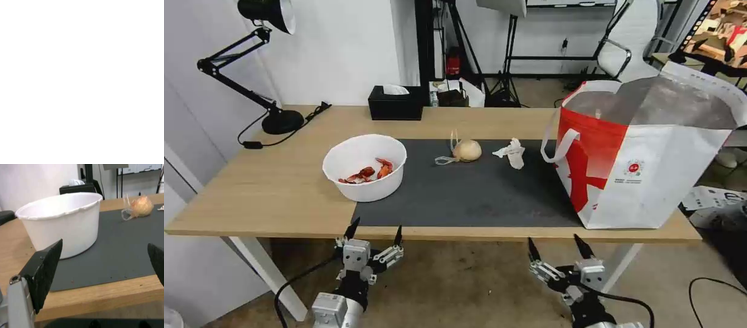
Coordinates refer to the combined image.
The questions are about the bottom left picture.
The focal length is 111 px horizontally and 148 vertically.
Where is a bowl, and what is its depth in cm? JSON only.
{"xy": [62, 223], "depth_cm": 22.6}
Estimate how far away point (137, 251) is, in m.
0.275
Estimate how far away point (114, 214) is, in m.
0.502
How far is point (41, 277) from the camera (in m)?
0.082
